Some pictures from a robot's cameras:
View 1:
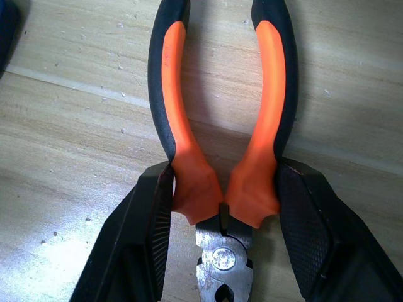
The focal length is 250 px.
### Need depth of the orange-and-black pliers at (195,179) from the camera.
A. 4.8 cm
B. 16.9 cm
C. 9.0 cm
C

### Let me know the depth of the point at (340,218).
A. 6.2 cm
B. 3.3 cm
A

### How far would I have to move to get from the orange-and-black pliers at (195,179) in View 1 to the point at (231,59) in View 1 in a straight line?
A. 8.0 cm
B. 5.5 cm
B

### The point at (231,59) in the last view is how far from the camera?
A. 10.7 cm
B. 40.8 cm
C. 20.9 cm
A

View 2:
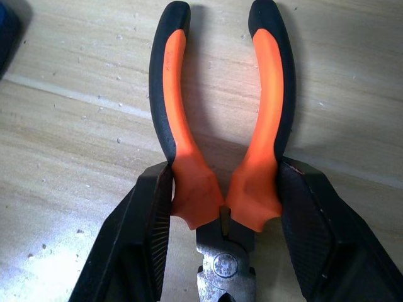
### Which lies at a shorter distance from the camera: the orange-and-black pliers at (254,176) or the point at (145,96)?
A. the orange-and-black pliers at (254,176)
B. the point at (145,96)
A

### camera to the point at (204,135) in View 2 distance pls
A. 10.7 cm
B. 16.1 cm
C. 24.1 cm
A

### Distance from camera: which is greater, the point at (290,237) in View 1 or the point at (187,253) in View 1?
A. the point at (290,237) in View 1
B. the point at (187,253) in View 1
B

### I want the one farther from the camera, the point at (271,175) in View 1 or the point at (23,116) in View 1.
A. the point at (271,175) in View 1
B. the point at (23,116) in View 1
B

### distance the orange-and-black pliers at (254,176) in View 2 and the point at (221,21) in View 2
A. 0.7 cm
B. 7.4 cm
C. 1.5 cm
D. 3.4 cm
B

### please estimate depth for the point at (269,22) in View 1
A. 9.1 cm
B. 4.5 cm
A

